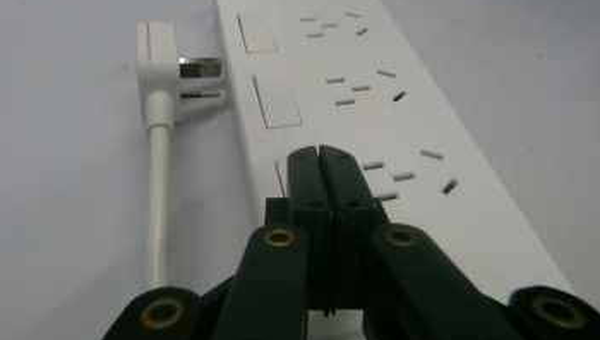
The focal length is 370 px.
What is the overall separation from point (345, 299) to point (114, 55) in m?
0.174

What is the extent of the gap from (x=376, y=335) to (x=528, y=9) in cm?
25.5

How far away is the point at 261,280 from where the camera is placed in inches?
2.41

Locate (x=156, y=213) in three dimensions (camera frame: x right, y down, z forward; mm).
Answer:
(-45, 14, 116)

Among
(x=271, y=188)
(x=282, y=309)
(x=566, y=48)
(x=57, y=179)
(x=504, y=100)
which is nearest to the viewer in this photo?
(x=282, y=309)

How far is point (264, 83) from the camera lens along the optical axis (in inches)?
5.87

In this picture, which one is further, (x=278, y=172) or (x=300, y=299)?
(x=278, y=172)

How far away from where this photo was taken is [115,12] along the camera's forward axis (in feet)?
0.678

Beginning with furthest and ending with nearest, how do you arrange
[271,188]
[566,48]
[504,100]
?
1. [566,48]
2. [504,100]
3. [271,188]

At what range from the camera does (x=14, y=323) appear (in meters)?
0.114

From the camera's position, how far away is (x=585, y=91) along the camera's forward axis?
0.202 meters

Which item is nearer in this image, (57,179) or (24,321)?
(24,321)

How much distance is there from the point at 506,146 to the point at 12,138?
8.67 inches

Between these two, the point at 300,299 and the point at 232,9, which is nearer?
the point at 300,299

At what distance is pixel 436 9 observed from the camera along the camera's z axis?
0.772 feet

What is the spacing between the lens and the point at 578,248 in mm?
149

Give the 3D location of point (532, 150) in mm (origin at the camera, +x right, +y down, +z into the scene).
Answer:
(106, -9, 175)

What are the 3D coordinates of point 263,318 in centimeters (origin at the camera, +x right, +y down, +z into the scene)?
(-0.5, 2.1, 5.3)

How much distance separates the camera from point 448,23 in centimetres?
22.8

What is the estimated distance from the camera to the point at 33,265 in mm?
125

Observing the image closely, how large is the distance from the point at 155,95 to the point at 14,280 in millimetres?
81

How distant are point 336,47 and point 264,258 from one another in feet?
0.409

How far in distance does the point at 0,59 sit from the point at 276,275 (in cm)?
20.3
